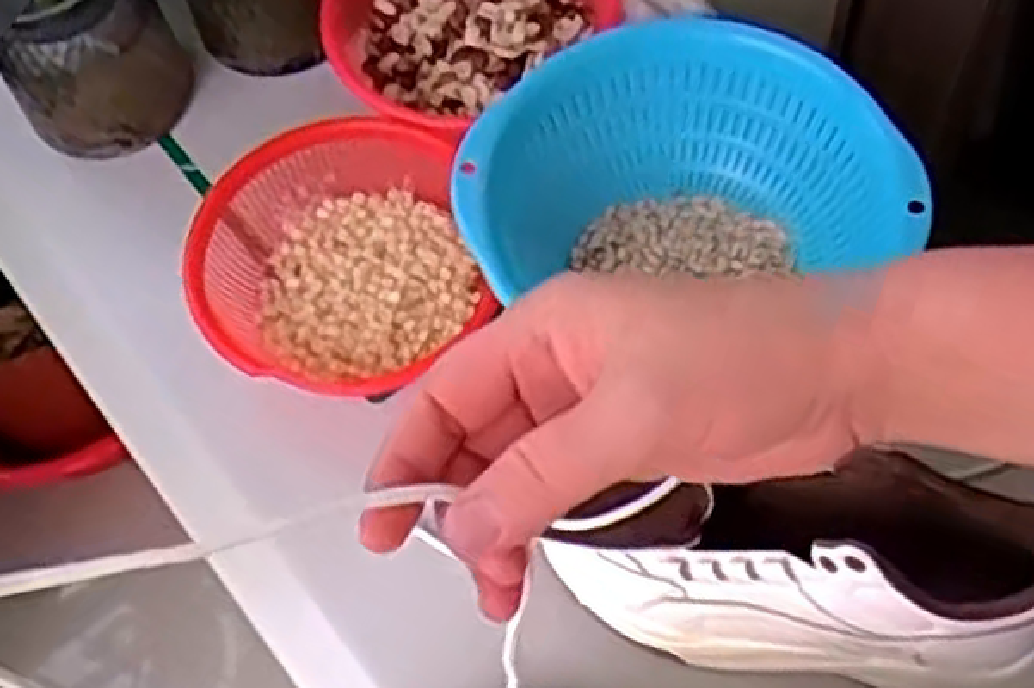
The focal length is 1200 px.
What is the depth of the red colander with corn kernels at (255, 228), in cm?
69.5
